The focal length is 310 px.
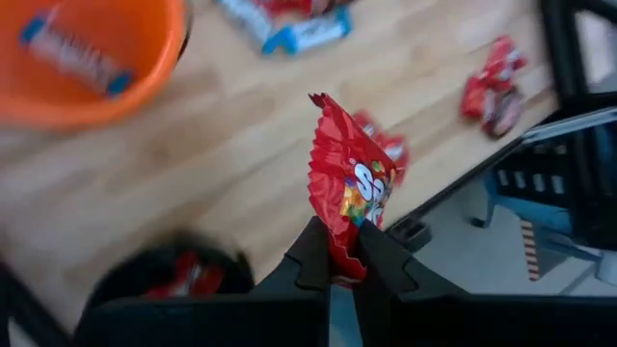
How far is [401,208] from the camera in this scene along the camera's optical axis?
1.631 ft

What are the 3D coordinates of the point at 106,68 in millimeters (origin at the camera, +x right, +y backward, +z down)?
(-207, -312, -109)

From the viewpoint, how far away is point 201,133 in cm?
37.1

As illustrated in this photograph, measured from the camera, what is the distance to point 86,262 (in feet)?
1.133

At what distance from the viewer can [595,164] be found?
628mm

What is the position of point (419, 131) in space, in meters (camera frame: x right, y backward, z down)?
(0.171, -0.491, -0.071)

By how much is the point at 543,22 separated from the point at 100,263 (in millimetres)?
785

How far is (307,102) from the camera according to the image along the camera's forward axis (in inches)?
16.32

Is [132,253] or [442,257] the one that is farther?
[442,257]

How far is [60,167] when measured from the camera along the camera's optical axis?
12.75 inches

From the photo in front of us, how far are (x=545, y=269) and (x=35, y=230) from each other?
2736 millimetres

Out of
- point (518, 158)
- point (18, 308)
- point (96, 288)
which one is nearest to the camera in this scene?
point (96, 288)

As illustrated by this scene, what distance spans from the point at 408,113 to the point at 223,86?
27.5 cm

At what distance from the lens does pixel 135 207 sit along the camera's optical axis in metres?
0.356

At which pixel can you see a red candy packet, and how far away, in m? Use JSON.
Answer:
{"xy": [349, 188], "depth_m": 0.095}

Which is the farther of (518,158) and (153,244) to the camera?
(518,158)

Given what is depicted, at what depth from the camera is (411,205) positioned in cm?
50.4

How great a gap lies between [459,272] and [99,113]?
6.598 feet
